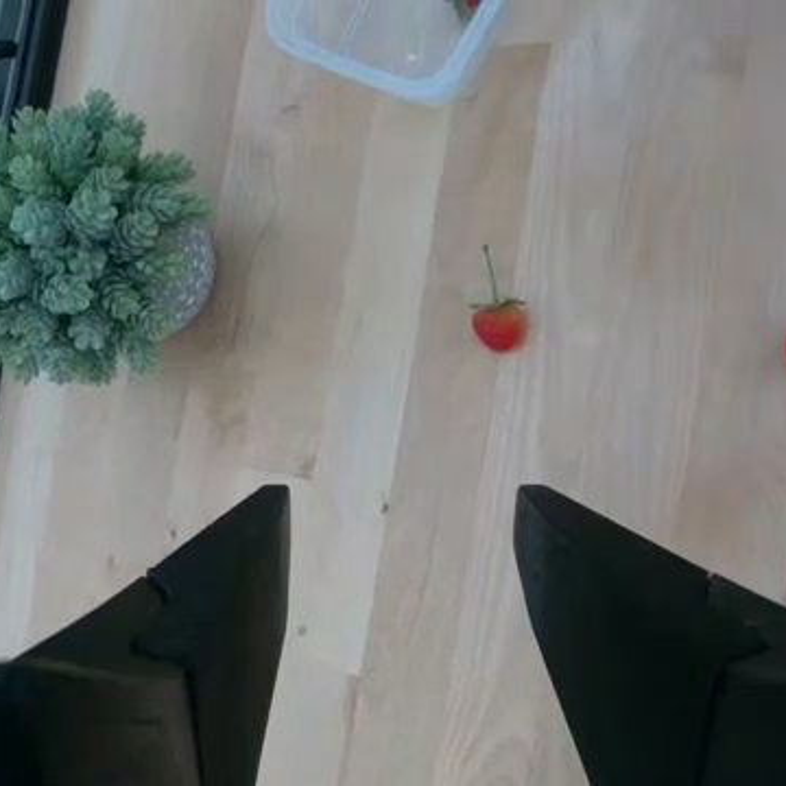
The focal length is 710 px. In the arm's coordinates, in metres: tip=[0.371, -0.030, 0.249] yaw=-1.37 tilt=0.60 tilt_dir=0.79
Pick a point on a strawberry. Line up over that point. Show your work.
Strawberry: pixel (501, 315)
Going straight down, the gripper lands at: (553, 505)
Error right in the picture: about -0.020 m
Error up in the picture: about 0.095 m
Picture right, in the arm's axes = (cos(yaw), sin(yaw)) = (cos(-1.37), sin(-1.37)) = (0.199, -0.980)
Picture up, in the arm's axes = (-sin(yaw), cos(yaw)) = (0.980, 0.199)
Move = error right * picture right + error up * picture up = -0.020 * (0.199, -0.980) + 0.095 * (0.980, 0.199) = (0.089, 0.039) m
Goal = tip + move = (0.371, -0.030) + (0.089, 0.039) = (0.460, 0.009) m
Distance to move = sqrt(0.089^2 + 0.039^2) = 0.097 m
Lined up to begin with (within 0.02 m)? 0.097 >= 0.02, so no
